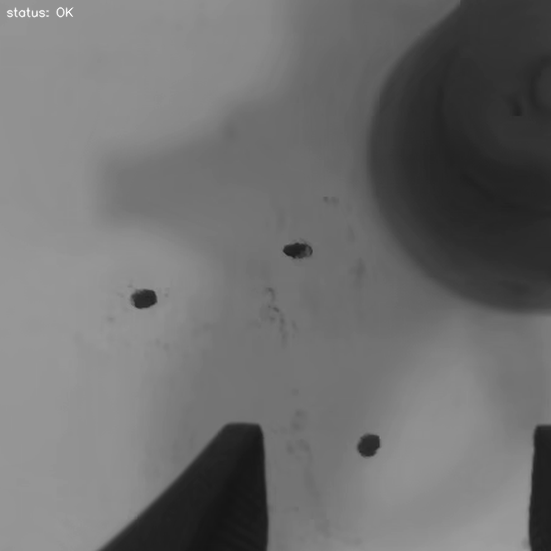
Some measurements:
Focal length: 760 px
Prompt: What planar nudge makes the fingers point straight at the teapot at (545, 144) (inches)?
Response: Right 1.5 inches, up 1.1 inches.

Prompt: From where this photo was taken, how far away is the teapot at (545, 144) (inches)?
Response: Approximately 7.7 inches.

